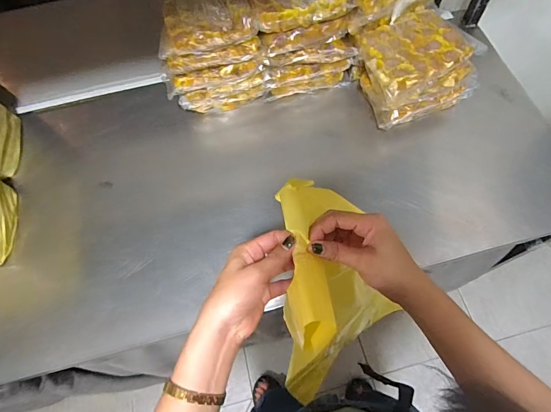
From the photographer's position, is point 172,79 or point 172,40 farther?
point 172,79

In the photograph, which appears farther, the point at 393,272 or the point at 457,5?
the point at 457,5

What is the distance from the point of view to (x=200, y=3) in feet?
1.762

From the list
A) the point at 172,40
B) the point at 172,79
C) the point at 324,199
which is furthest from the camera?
the point at 172,79

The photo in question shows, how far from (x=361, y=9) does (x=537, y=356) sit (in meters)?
1.439

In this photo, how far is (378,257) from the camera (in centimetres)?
33.9

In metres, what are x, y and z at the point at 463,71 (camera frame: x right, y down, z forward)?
(0.303, -0.218, 0.544)

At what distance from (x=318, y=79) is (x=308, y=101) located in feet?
0.165

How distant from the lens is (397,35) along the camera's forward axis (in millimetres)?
535

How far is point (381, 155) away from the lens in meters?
0.627

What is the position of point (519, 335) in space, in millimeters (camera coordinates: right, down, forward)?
(922, 482, 1347)

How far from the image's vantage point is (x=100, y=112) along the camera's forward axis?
0.681 metres

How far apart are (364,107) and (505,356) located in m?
0.463

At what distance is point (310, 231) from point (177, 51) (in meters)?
0.364

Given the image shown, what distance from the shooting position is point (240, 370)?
4.062 ft

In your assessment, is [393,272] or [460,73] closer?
[393,272]

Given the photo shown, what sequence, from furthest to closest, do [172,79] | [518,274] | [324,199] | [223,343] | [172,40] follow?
[518,274] > [172,79] > [172,40] > [324,199] > [223,343]

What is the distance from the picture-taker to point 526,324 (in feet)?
4.353

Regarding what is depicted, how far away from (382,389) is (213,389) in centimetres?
103.6

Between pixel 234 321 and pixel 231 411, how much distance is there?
40.53 inches

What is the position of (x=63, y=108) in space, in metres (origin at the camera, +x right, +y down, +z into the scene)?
(-0.407, -0.191, 0.685)

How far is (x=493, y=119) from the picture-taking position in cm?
60.8

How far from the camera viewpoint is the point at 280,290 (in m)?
0.379
